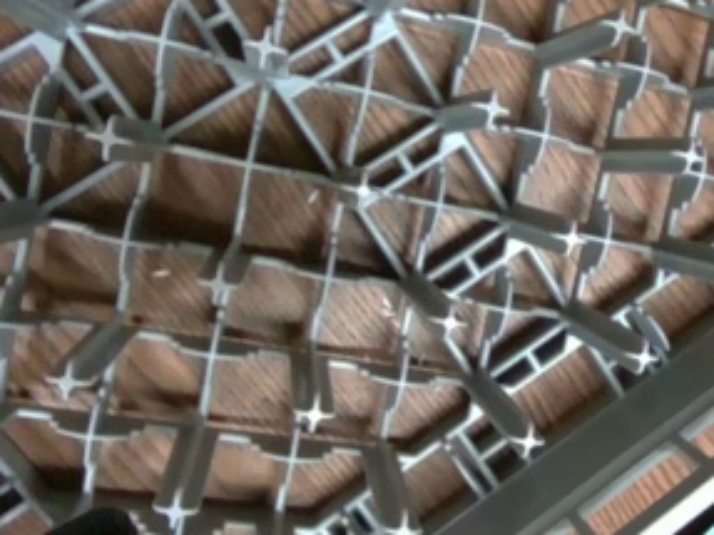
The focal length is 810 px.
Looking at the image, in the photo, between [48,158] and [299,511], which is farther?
[299,511]

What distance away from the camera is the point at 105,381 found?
0.345 metres

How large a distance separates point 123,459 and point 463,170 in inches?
7.24

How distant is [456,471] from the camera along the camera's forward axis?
14.46 inches

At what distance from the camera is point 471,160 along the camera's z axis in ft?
1.132

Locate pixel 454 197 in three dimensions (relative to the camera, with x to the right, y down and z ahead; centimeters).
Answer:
(4.3, -3.0, 34.8)

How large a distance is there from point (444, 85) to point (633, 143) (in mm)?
86

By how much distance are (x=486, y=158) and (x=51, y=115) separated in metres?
0.169

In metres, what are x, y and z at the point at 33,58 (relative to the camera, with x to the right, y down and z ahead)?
(-0.117, -0.078, 0.332)

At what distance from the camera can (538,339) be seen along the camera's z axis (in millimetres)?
355

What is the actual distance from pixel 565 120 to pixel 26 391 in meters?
0.246

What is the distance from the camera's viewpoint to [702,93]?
34.0 cm

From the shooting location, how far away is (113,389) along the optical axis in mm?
353

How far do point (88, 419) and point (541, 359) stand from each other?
187 millimetres

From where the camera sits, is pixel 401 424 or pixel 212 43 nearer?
pixel 212 43

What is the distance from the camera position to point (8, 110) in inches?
13.15

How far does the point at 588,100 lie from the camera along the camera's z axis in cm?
34.8

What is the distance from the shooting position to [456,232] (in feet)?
1.145

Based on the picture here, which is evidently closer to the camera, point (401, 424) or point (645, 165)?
point (645, 165)

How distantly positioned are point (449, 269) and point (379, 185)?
0.152ft

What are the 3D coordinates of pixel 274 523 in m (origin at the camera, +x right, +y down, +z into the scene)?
(-0.032, 0.107, 0.352)
